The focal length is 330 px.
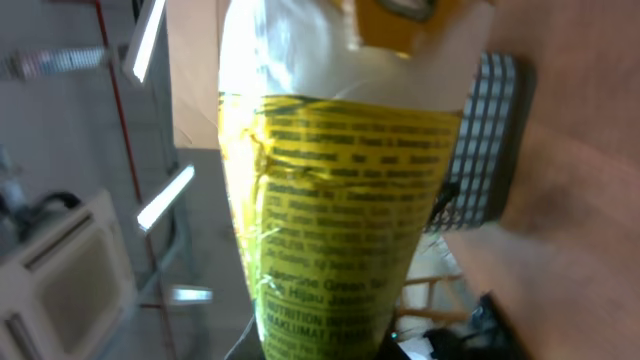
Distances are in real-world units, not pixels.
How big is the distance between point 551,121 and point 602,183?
138mm

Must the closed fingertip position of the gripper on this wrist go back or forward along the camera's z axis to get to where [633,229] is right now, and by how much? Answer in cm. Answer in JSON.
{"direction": "forward", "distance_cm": 27.9}

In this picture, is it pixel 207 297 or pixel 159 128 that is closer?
pixel 159 128

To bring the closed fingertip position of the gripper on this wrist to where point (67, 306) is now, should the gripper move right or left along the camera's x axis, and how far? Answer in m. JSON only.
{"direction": "left", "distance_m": 1.057}

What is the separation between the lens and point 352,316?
0.199 ft

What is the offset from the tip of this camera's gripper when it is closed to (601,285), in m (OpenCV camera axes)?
(0.363, 0.102, 0.315)

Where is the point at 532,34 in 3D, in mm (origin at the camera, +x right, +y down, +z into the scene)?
(381, -255, 569)

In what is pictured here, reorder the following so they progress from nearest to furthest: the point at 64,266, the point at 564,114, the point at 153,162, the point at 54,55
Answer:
1. the point at 564,114
2. the point at 64,266
3. the point at 54,55
4. the point at 153,162

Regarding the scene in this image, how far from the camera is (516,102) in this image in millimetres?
583

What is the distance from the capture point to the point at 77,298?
4.713 ft

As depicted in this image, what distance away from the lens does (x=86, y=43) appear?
320.3cm

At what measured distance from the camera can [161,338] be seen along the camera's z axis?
4.26 m

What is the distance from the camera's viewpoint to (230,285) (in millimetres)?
4256

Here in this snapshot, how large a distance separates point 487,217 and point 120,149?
149.70 inches

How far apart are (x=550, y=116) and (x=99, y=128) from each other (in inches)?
154.23

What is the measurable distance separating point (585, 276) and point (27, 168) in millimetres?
4031

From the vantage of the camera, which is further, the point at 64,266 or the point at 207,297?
the point at 207,297

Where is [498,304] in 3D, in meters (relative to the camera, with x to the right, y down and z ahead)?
(0.356, 0.247, 0.631)

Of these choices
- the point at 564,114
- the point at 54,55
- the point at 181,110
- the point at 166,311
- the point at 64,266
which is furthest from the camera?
the point at 166,311

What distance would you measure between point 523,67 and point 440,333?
524 mm

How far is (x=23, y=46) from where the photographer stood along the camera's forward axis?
2.90 meters

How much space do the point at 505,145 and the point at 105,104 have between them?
12.496 feet

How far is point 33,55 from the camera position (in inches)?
114.16

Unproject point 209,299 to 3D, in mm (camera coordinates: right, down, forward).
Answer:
(-1422, 1600, 4273)

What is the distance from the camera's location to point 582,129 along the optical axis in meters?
0.45

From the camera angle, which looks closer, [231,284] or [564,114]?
[564,114]

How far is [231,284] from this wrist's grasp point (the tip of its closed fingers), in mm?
4517
